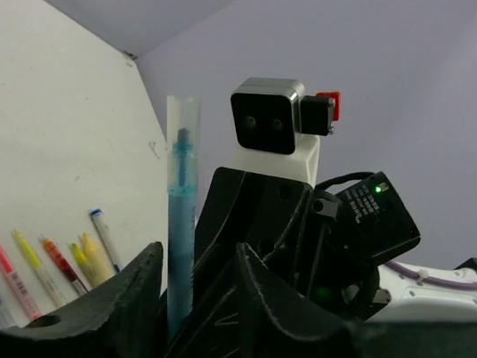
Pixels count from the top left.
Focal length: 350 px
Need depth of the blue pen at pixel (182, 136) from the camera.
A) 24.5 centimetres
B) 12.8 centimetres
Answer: B) 12.8 centimetres
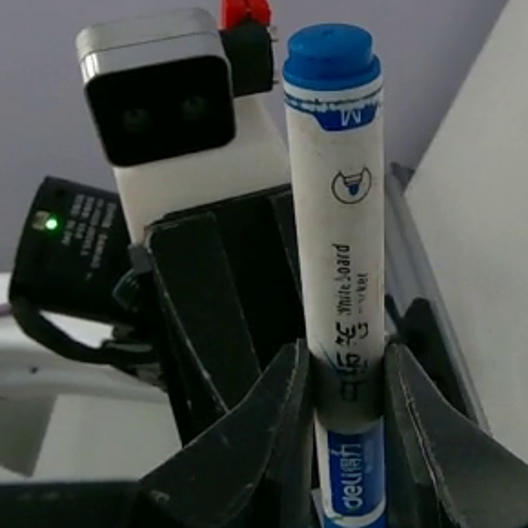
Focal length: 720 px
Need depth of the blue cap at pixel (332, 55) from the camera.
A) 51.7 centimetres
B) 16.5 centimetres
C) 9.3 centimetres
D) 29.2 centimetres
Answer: C) 9.3 centimetres
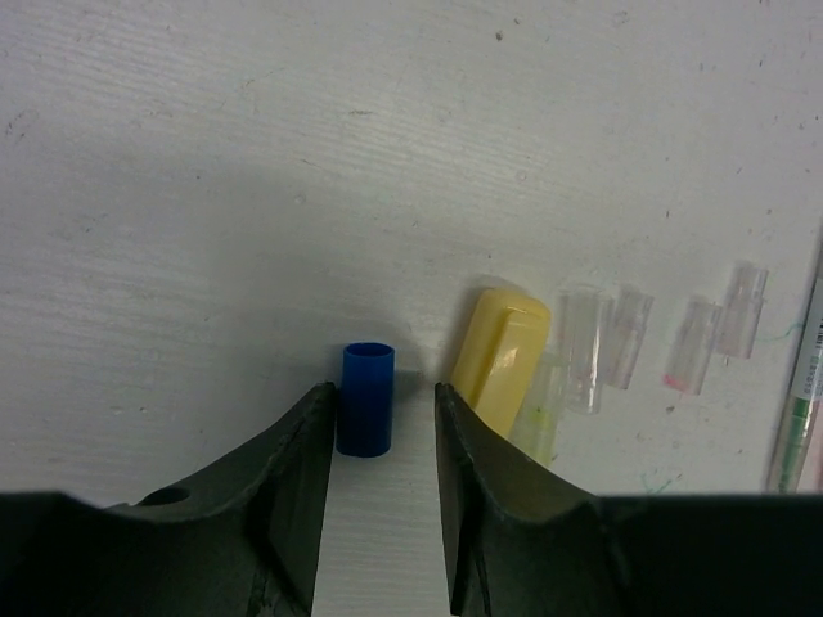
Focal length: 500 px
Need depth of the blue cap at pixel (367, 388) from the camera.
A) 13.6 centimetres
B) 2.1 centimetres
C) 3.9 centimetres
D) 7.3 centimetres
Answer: A) 13.6 centimetres
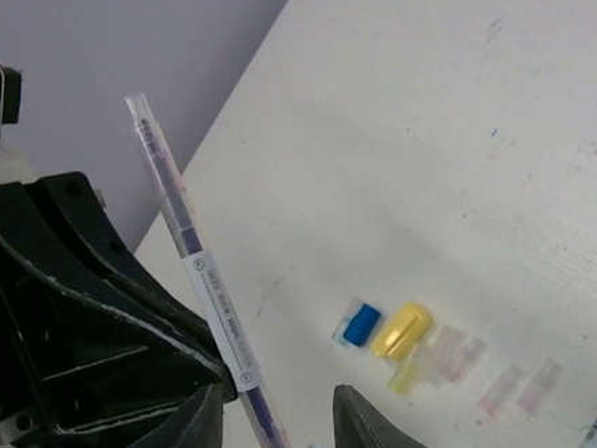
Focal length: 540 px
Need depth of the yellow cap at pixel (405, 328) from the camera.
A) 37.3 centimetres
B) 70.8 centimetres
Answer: A) 37.3 centimetres
